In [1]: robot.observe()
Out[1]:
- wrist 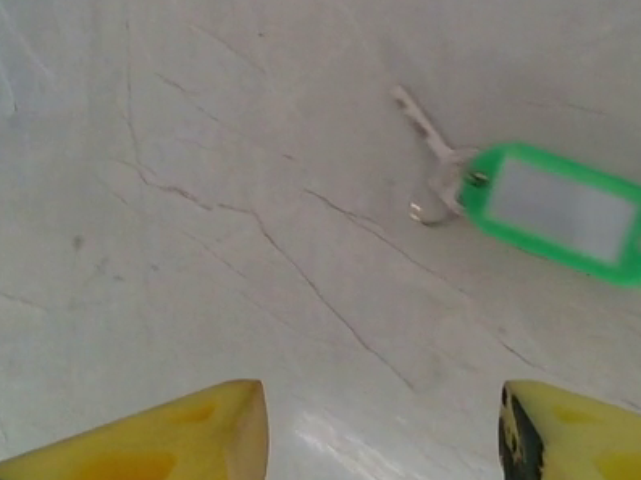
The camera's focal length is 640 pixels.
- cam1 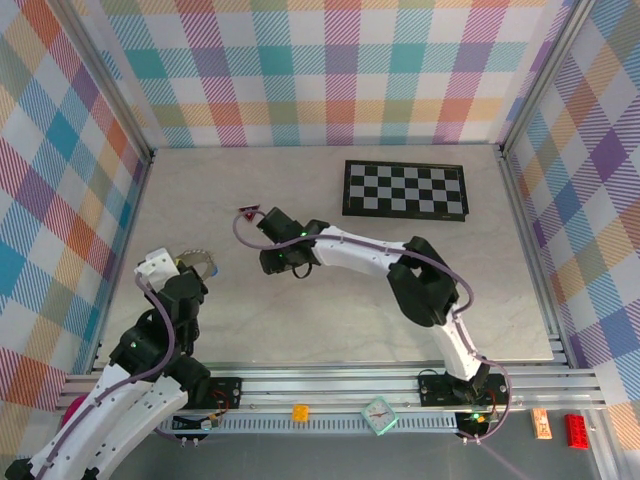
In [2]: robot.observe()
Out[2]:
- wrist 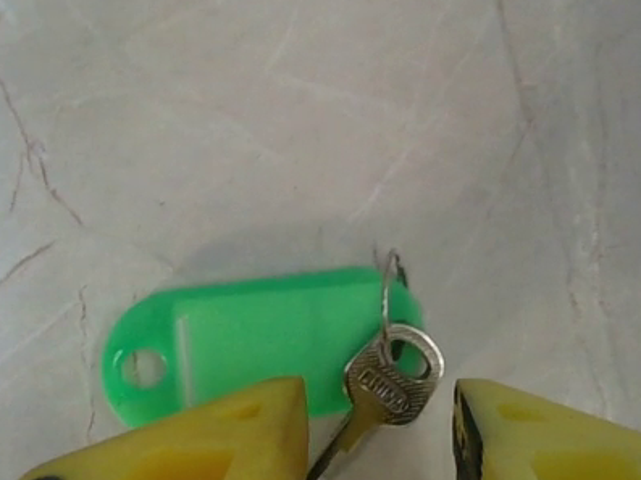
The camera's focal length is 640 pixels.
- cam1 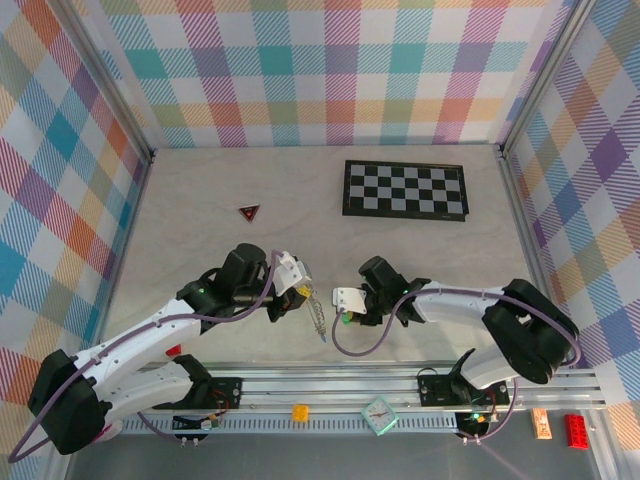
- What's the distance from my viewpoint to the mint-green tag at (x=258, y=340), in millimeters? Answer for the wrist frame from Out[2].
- 95 millimetres.
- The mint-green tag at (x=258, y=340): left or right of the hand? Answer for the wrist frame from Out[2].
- Left.
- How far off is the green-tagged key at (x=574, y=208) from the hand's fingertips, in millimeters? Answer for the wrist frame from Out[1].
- 70 millimetres.
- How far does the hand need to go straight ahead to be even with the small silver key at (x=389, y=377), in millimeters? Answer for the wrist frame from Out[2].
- 5 millimetres.
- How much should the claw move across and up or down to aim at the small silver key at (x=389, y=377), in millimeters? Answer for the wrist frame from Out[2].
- Right: 1 millimetre / up: 2 millimetres.
